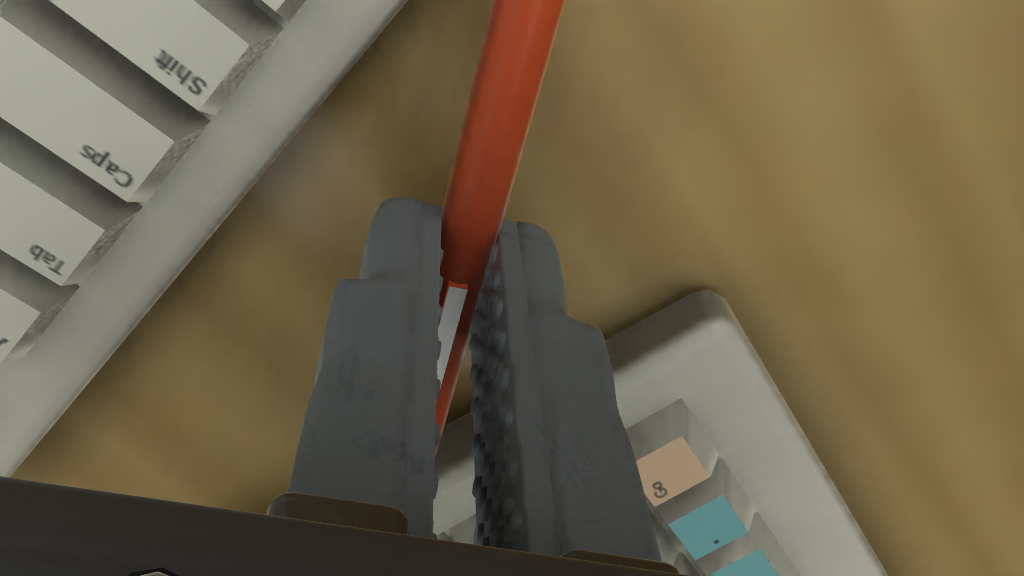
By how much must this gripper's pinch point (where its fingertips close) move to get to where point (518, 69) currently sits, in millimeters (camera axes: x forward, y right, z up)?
(-27, 10, 26)

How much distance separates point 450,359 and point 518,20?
0.192ft

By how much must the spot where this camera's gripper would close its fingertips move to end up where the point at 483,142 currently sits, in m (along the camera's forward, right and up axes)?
(-0.021, 0.005, 0.017)

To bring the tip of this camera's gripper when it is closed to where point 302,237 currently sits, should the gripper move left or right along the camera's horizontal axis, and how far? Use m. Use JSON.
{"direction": "left", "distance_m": 0.031}

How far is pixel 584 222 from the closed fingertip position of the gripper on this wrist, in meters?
0.031

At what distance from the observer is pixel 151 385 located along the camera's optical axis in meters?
0.185

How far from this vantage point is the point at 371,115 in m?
0.158

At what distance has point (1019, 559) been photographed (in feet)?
0.751

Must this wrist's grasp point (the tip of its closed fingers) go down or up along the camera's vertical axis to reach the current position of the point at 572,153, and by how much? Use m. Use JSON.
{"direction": "up", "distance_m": 0.020}

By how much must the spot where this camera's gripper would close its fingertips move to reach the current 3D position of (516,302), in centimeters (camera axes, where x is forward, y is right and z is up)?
(-2.7, 1.0, -0.7)

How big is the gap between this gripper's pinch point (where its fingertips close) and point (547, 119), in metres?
0.031

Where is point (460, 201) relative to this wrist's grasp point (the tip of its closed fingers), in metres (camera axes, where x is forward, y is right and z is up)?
(-0.016, 0.002, 0.009)

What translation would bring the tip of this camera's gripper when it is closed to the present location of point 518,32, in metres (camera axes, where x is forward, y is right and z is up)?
(-0.029, 0.010, 0.031)

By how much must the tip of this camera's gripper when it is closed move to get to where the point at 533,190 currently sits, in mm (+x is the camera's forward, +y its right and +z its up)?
(15, 14, 14)

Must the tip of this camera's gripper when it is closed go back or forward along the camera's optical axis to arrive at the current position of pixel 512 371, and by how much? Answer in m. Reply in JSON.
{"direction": "back", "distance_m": 0.041}

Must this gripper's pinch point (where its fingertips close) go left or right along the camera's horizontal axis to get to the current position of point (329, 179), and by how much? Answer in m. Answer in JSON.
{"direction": "left", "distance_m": 0.024}

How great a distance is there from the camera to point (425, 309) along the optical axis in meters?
0.118

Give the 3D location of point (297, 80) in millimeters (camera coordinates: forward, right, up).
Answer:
(137, -33, 32)
